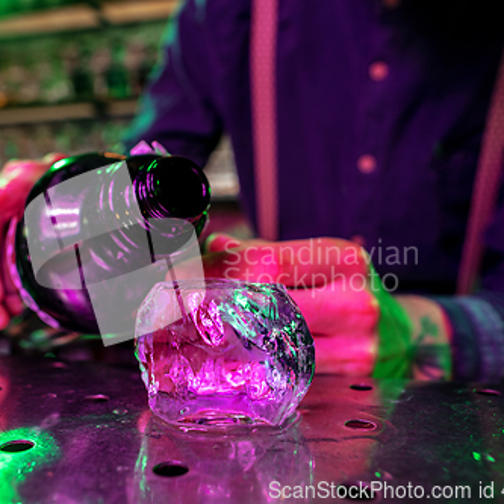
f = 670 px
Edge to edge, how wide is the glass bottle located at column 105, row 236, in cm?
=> 7.4cm
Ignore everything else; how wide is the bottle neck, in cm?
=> 3.3cm
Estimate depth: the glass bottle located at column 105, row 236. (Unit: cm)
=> 30.7cm
